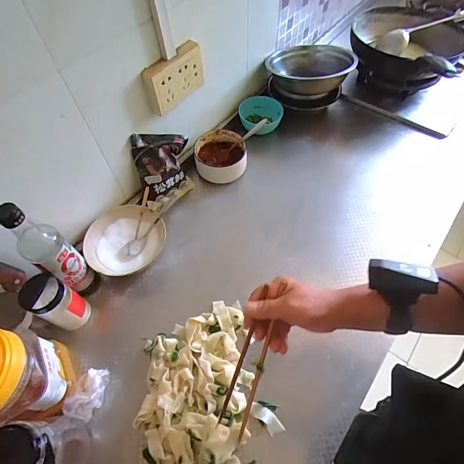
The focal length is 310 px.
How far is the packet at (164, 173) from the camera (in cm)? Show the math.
Endpoints: (153, 134), (153, 205)
Actual size ~ 16.0 cm
Size in the image = 205 - 134 = 71 px
Distance = focal length * actual size / size in the image = 310 * 16.0 / 71 = 69.9 cm
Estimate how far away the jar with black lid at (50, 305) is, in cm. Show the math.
Endpoints: (25, 283), (84, 324)
Actual size ~ 12.7 cm
Size in the image = sqrt((84 - 25)**2 + (324 - 283)**2) = 72 px
Distance = focal length * actual size / size in the image = 310 * 12.7 / 72 = 54.7 cm
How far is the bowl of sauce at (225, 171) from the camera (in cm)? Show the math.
Endpoints: (220, 129), (220, 184)
Actual size ~ 13.7 cm
Size in the image = 184 - 129 = 55 px
Distance = focal length * actual size / size in the image = 310 * 13.7 / 55 = 77.2 cm
